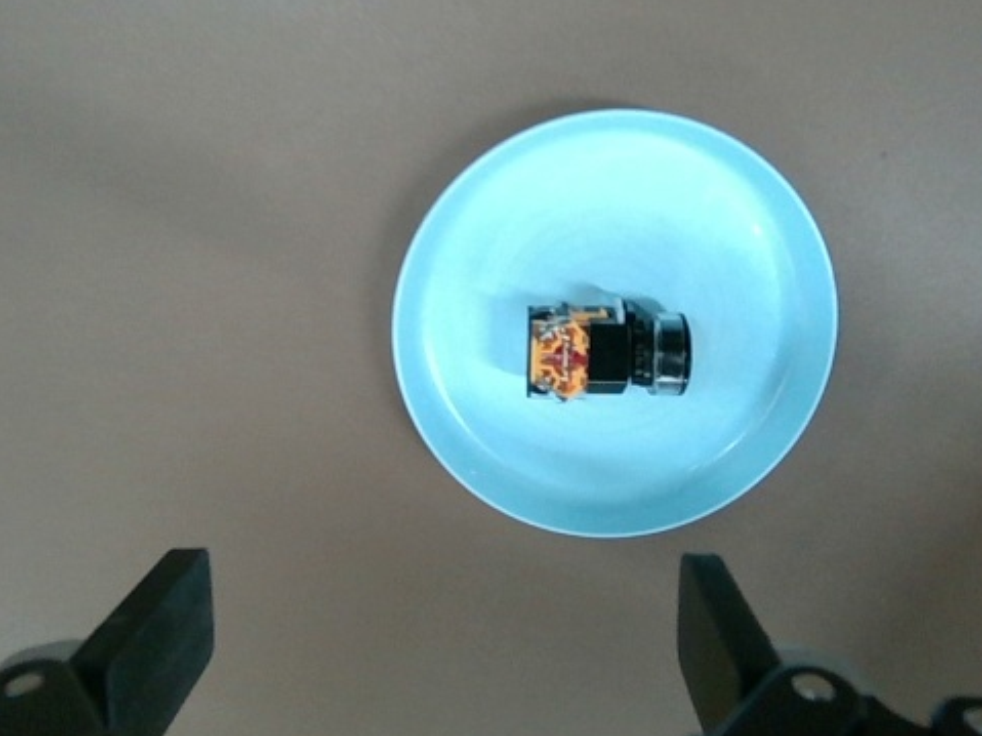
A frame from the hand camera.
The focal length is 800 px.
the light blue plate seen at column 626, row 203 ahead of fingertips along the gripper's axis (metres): 0.179
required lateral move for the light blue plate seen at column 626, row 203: right
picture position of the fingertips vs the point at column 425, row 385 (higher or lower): lower
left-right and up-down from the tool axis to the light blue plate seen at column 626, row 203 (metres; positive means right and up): (0.065, 0.086)
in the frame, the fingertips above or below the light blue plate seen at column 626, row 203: below
